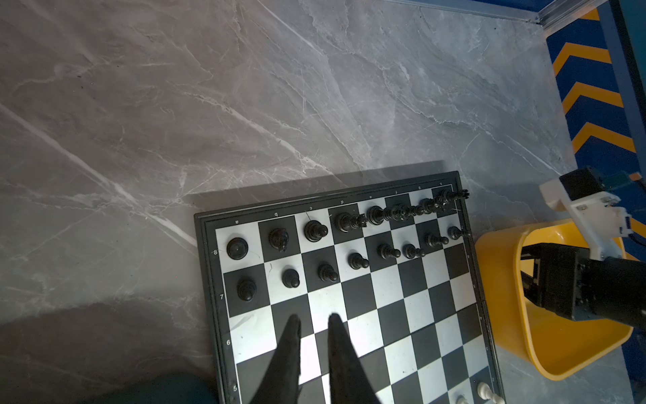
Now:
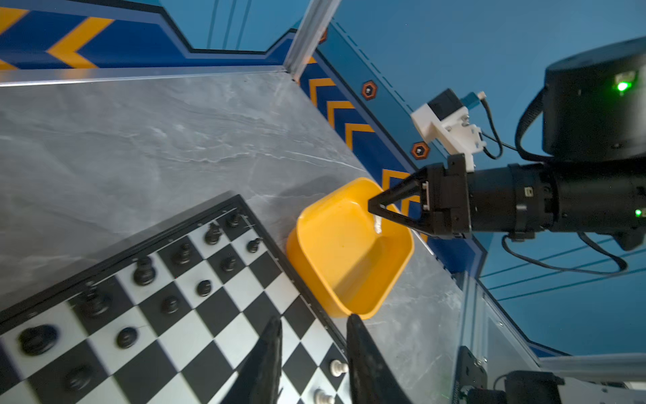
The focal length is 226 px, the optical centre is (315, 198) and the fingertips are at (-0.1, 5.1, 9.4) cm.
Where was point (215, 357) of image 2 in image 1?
[401, 314]
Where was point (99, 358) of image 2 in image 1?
[337, 264]
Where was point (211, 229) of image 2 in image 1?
[428, 198]
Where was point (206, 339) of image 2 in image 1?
[398, 295]
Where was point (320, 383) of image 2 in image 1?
[465, 392]
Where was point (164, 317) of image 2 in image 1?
[377, 259]
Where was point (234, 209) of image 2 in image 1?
[448, 185]
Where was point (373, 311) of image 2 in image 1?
[560, 377]
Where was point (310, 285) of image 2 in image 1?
[488, 300]
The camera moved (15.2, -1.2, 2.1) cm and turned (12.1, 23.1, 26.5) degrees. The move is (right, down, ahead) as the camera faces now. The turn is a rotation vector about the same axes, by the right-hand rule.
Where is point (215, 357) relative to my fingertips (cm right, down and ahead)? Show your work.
Match in image 1: (401, 314)
Lens distortion: small
Without the rotation = (401, 314) rotated by (-12.1, -23.1, -26.5) degrees = (366, 330)
Parallax in x = 366 - 215 = 151 px
Pixels from centre = 366 - 315 = 51 px
Depth = (focal length · move right - pixels from centre · move ahead) / parallax = (226 · 15.2 - 51 · 2.1) / 151 = (3435.2 - 107.1) / 151 = 3328.1 / 151 = 22.0 cm
Right of the camera ≈ -9.7 cm
Down from the camera ≈ 14.4 cm
Offset = (right, down, depth) - fingertips = (-9.7, 14.4, 22.0) - (-0.1, 5.1, 9.4) = (-9.6, 9.3, 12.6) cm
If I closed now, would that point be between the fingertips? no
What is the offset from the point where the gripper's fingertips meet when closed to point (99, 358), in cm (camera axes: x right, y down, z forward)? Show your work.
Match in image 1: (337, 264)
Lens distortion: small
Without the rotation = (337, 264) rotated by (-12.1, -23.1, -26.5) degrees = (287, 323)
Parallax in x = 287 - 99 = 188 px
Pixels from centre = 287 - 315 = -28 px
Depth = (focal length · move right - pixels from centre · move ahead) / parallax = (226 · 15.2 - (-28) · 2.1) / 188 = (3435.2 - (-58.8)) / 188 = 3494 / 188 = 18.6 cm
Right of the camera ≈ -17.8 cm
Down from the camera ≈ 12.3 cm
Offset = (right, down, depth) - fingertips = (-17.8, 12.3, 18.6) - (-0.1, 5.1, 9.4) = (-17.7, 7.2, 9.2) cm
If I closed now, would that point be between the fingertips? no
